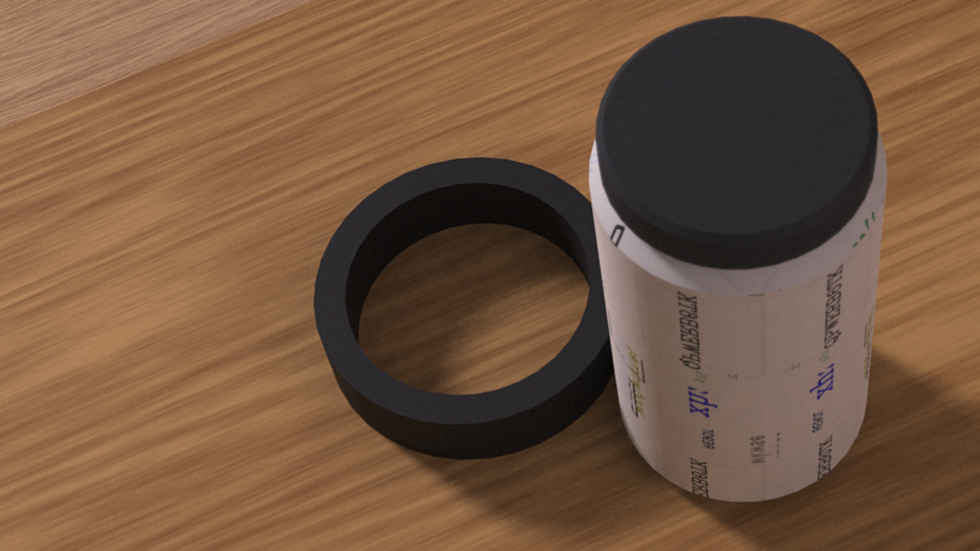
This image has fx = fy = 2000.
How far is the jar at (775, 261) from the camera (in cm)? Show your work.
Real size ≈ 7.3 cm
Endpoints: (598, 246), (878, 271)
Apparent size = √((878 − 598)² + (271 − 246)²) = 281 px
Distance = focal length × real size ÷ apparent size = 2000 × 7.3 ÷ 281 = 52.0 cm
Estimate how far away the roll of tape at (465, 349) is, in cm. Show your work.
Real size ≈ 9.8 cm
Endpoints: (440, 162), (480, 458)
Apparent size = √((480 − 440)² + (458 − 162)²) = 299 px
Distance = focal length × real size ÷ apparent size = 2000 × 9.8 ÷ 299 = 65.6 cm
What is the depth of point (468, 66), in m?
0.69
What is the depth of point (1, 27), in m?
1.95
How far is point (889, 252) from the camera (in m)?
0.63
